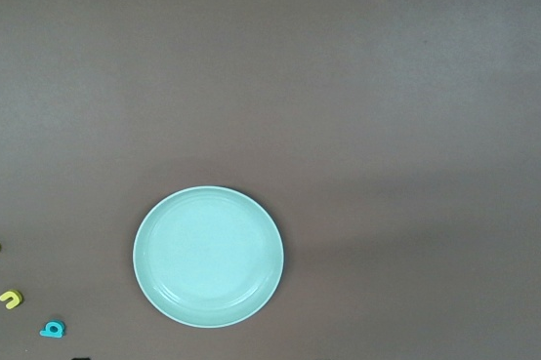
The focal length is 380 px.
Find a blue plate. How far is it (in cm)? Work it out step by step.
Location: (208, 249)
Edges: (133, 257), (282, 257)
Size in the image = 282 - 133 = 149 px
Real size: about 19.8 cm
Distance from the camera = focal length * real size / size in the image = 380 * 19.8 / 149 = 50.5 cm
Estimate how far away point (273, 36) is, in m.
0.452
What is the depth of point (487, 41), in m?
0.458
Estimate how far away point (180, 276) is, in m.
0.528
